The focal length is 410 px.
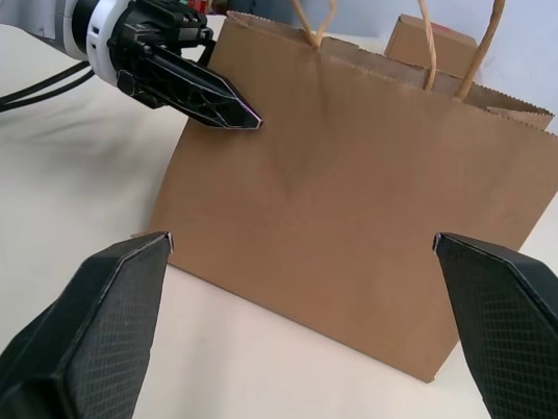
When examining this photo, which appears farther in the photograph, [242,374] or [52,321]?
[242,374]

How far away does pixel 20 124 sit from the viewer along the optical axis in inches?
13.55

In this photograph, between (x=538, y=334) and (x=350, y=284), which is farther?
(x=350, y=284)

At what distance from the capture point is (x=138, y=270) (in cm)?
7.8

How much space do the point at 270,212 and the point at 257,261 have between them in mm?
33

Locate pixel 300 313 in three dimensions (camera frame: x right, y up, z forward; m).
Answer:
(0.013, -0.065, 0.256)

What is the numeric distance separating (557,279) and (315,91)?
0.550 feet

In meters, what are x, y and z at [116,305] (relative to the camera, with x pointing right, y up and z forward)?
(-0.026, -0.016, 0.066)

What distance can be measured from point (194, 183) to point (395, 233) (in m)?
0.121

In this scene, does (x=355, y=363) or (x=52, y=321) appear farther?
(x=355, y=363)

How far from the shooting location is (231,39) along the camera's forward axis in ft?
0.725

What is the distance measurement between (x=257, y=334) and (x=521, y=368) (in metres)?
0.197

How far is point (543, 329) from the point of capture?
0.202 ft

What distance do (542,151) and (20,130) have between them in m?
0.373

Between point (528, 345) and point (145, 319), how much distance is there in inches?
2.73

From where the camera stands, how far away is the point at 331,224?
23.5 centimetres

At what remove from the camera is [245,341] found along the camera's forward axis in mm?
243

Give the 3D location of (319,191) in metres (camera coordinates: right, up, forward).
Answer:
(0.022, 0.010, 0.231)

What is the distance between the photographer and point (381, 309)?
0.794ft

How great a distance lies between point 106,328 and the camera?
63 mm

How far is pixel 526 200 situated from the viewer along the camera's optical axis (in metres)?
0.204
